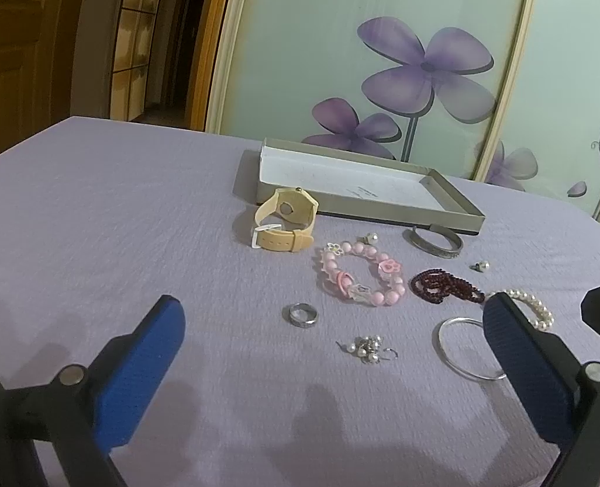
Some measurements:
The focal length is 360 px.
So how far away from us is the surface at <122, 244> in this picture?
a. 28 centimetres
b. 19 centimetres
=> a. 28 centimetres
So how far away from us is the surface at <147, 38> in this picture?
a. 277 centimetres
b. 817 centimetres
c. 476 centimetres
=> a. 277 centimetres
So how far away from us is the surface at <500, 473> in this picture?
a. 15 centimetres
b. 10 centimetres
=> a. 15 centimetres
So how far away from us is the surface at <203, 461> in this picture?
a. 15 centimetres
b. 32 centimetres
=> a. 15 centimetres
